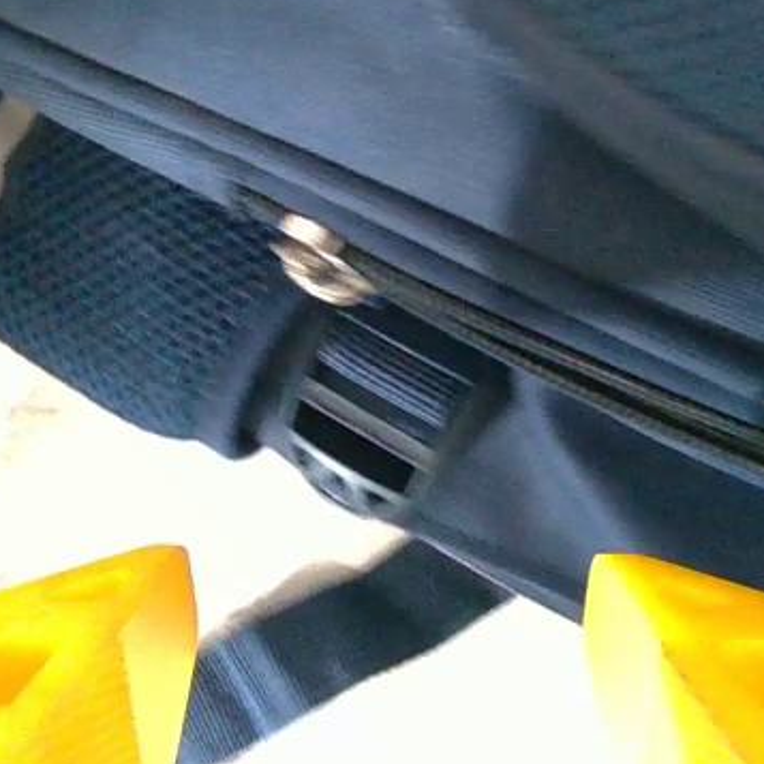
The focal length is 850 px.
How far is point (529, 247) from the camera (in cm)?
9.5
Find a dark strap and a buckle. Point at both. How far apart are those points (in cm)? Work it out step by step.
Dark strap: pixel (304, 636), depth ≈ 18.8 cm
Buckle: pixel (369, 416), depth ≈ 14.4 cm
Gap across the image ≈ 5.9 cm
Depth gap = 18.8 - 14.4 = 4.4 cm
Total distance = sqrt(gap across the image^2 + depth gap^2) = sqrt(5.9^2 + 4.4^2) = 7.4 cm
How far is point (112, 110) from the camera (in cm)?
11.7
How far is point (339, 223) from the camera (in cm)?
10.6
